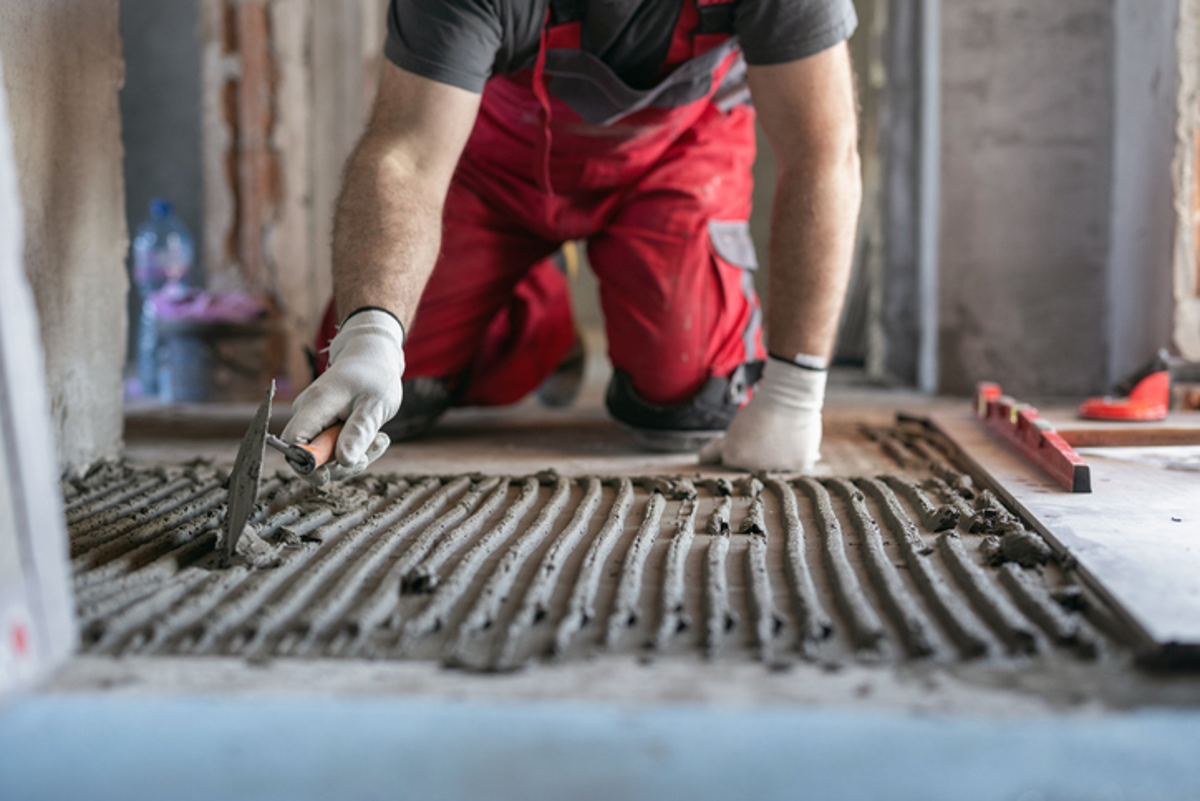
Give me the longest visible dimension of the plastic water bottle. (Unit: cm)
34 cm
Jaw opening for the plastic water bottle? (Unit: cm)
10 cm
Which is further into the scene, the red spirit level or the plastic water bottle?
the plastic water bottle
